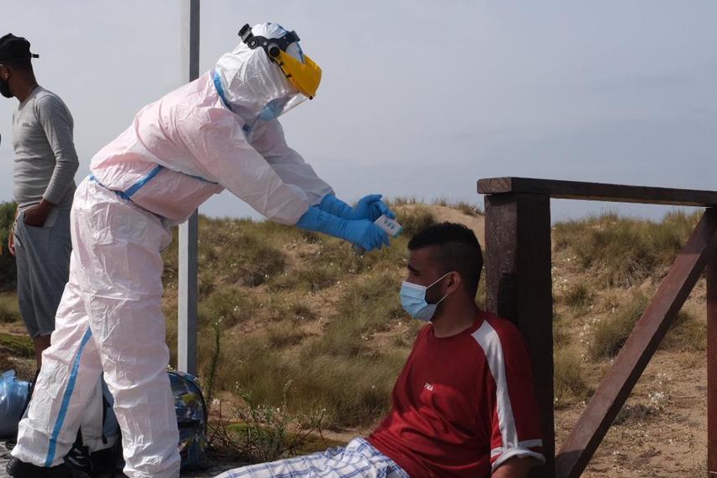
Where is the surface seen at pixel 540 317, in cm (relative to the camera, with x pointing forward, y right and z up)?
(353, 63, -27)

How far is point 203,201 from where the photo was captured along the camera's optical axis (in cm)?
381

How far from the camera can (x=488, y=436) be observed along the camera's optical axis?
3299mm

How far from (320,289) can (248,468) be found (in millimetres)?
13710

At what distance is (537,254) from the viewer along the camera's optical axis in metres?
3.52

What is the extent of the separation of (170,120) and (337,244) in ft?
54.2

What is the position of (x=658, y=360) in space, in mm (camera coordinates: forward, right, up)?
(10444, 3052, -1241)

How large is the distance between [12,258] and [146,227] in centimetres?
1764

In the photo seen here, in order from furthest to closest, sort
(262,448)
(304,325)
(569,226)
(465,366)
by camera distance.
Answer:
(569,226) → (304,325) → (262,448) → (465,366)

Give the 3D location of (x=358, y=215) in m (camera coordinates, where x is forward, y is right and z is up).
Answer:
(3.63, 0.00, 0.09)

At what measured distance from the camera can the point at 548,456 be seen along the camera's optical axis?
3.57 m

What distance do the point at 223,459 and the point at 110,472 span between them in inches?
23.7

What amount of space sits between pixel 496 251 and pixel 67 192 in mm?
2443

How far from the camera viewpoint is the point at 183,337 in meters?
5.09

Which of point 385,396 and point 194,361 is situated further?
point 385,396

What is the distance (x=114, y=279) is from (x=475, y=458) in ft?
4.67

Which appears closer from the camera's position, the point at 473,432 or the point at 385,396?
the point at 473,432

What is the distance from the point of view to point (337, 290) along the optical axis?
16754 mm

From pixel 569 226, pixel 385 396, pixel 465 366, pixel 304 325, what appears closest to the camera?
pixel 465 366

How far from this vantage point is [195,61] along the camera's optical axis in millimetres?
4997

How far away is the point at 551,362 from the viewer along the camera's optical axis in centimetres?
353

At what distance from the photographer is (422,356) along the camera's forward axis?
344cm

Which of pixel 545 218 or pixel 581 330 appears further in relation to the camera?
pixel 581 330
